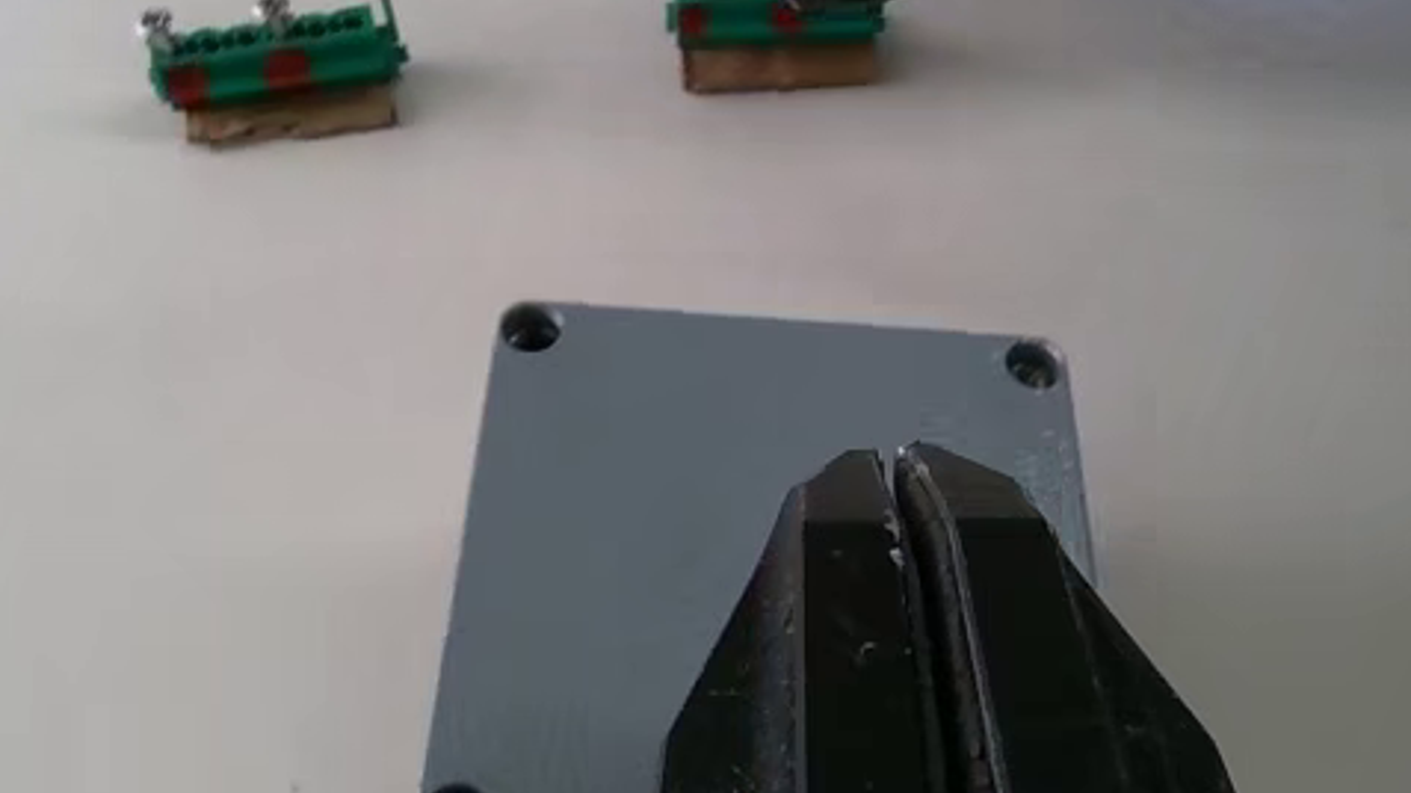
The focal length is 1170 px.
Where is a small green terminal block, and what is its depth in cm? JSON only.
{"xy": [282, 75], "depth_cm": 23.4}
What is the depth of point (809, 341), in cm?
15.4
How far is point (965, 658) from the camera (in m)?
0.067
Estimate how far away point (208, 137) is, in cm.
23.5
